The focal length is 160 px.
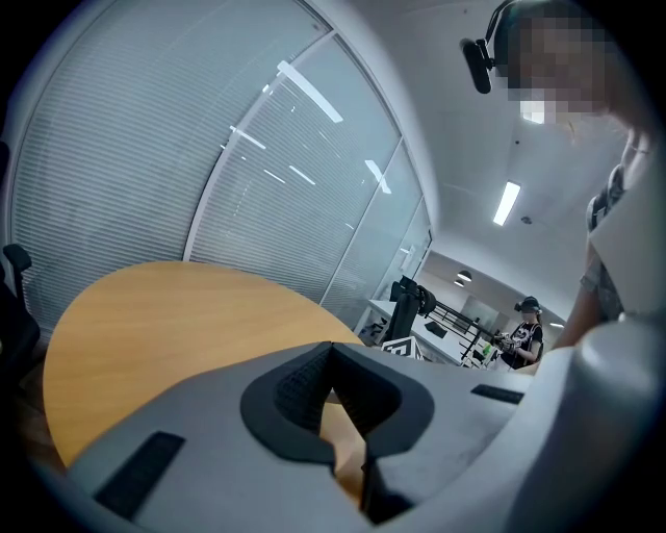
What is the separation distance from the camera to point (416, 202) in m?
1.962

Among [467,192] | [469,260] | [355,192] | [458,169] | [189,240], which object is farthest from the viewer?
[469,260]

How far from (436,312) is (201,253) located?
4.754 m

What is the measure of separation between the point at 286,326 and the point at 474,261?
4050mm

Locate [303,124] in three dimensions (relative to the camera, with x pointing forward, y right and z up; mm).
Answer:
(673, -159, 776)

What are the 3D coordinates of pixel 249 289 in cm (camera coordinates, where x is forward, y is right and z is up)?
(66.5, -37.9, -10.4)

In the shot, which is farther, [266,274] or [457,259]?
[457,259]

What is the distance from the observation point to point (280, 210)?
0.842 meters

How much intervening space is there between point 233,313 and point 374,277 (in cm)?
176.1

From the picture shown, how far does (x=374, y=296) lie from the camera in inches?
89.51

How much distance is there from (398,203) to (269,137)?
1471 mm

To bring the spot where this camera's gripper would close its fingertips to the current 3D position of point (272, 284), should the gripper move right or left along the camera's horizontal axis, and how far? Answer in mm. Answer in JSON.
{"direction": "left", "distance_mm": 344}

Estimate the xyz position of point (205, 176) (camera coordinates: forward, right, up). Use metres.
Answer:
(0.520, -0.555, 0.397)

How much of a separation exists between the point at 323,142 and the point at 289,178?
12.41 inches

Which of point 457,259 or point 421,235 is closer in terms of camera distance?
point 421,235

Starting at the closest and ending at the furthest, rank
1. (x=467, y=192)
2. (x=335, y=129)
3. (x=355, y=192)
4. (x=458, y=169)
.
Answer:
(x=335, y=129) < (x=355, y=192) < (x=458, y=169) < (x=467, y=192)

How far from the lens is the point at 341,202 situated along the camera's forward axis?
3.640ft

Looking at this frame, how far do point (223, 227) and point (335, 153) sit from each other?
2.639ft

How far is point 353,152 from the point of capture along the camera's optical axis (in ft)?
3.164

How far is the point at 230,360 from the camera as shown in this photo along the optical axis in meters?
0.304

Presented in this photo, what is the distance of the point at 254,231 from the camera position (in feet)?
2.609

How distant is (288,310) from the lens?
67.1 centimetres

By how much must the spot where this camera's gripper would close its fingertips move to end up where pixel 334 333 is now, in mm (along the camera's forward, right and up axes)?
(558, 1, -242)

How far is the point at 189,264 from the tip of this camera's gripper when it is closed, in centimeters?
81.6

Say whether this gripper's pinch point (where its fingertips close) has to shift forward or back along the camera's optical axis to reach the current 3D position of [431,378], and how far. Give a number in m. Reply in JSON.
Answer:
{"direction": "back", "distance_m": 0.053}

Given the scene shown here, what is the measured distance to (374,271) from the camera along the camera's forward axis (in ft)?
6.317

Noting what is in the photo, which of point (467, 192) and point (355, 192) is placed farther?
point (467, 192)
